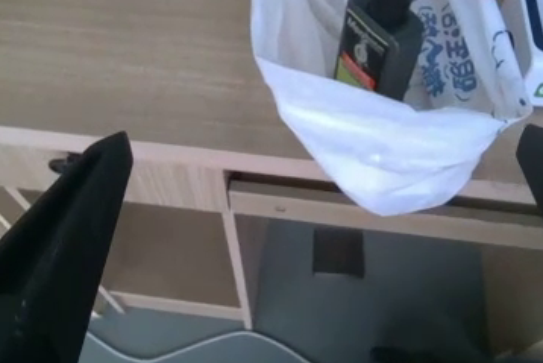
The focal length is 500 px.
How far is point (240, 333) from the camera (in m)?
1.031
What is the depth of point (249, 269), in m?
0.848
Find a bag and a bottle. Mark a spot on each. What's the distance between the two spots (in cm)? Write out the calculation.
Bag: pixel (399, 151), depth ≈ 35.7 cm
Bottle: pixel (382, 35), depth ≈ 37.7 cm
Offset in the image plane ≈ 8.8 cm
Depth offset = 37.7 − 35.7 = 2.0 cm
Total distance = √(offset in the image plane² + depth offset²) = √(8.8² + 2.0²) = 9.0 cm
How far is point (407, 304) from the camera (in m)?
1.065
